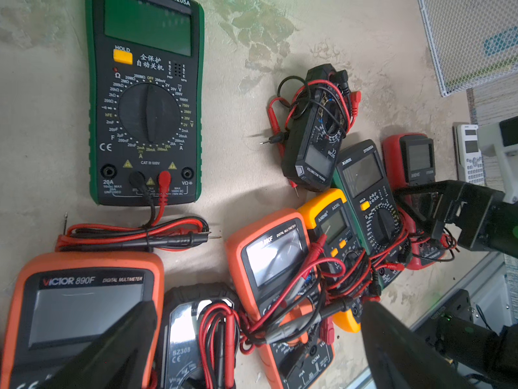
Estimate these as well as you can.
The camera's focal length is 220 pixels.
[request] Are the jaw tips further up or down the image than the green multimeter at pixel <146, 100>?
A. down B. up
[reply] A
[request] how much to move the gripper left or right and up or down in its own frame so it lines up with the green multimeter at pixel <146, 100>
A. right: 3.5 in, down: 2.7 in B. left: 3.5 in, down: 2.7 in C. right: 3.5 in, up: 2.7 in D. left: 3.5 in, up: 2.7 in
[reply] D
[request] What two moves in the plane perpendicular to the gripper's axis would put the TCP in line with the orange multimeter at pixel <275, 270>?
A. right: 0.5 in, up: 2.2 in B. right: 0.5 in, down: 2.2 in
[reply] B
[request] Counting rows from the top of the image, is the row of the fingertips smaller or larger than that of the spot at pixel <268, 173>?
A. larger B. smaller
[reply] A
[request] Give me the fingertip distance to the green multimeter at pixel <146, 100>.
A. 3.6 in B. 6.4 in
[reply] B
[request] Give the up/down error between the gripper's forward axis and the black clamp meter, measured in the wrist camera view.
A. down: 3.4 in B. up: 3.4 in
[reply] A
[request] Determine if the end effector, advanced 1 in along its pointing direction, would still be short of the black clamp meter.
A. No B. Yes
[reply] B
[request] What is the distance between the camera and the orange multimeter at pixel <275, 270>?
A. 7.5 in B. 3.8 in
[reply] A
